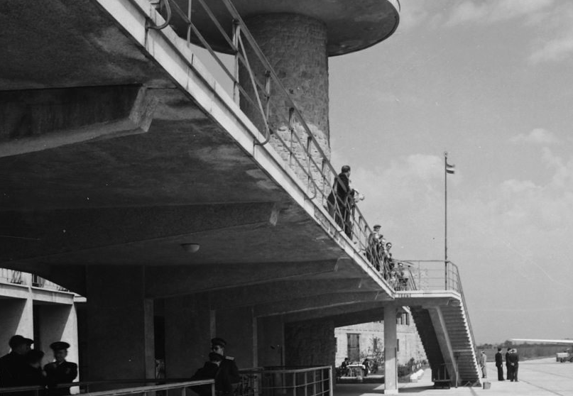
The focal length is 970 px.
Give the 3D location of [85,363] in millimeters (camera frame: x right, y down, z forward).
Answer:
(-4040, 3343, 20305)

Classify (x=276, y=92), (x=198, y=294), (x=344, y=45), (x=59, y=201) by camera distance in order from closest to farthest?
(x=59, y=201) → (x=198, y=294) → (x=276, y=92) → (x=344, y=45)

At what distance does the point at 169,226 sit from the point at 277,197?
170cm

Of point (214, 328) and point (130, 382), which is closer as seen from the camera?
point (130, 382)

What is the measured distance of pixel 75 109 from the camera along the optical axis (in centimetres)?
786

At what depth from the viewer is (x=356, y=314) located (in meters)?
41.0

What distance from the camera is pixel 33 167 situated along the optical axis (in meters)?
10.5

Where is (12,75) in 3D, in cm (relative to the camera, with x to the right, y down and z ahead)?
(-202, -91, 735)

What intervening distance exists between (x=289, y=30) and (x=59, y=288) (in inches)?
519

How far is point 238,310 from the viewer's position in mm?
27161

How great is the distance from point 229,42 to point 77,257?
859 cm

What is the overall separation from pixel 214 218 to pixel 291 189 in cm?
133

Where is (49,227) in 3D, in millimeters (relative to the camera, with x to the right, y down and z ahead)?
(-3257, 397, 13799)

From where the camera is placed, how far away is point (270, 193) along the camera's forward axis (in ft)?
41.6

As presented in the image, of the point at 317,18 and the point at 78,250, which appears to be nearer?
the point at 78,250

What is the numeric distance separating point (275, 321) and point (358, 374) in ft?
51.9

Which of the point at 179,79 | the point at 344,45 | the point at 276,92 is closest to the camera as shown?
the point at 179,79

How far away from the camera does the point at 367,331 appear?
6871 centimetres

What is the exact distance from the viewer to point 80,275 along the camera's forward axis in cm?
2079

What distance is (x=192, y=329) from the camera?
23.8 meters

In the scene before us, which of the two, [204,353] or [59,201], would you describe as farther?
[204,353]

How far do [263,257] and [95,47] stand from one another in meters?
13.0

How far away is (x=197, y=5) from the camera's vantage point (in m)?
30.5
